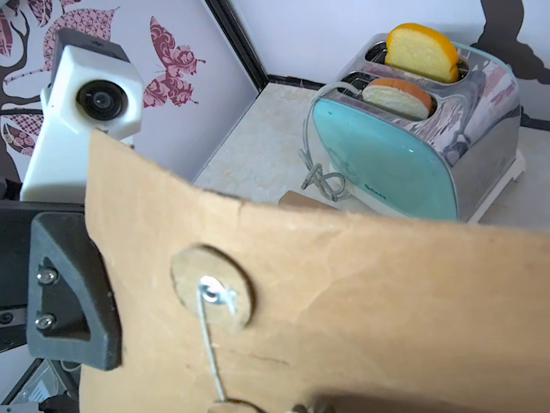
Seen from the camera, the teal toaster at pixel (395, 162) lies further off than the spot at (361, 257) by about 0.363 m.
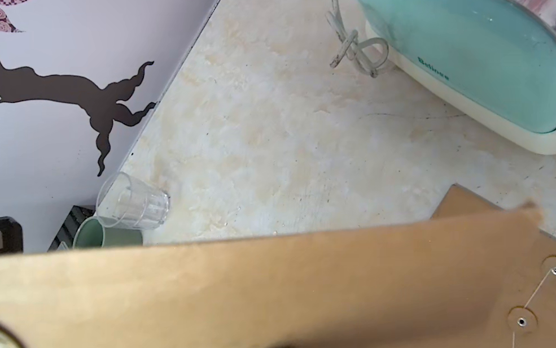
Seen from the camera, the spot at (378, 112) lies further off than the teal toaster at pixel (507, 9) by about 0.231 m.
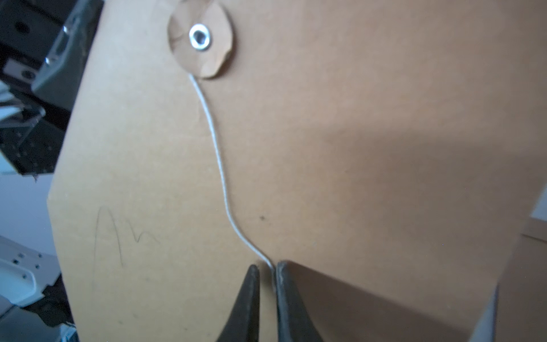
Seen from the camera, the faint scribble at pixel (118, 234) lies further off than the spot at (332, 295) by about 0.035 m.
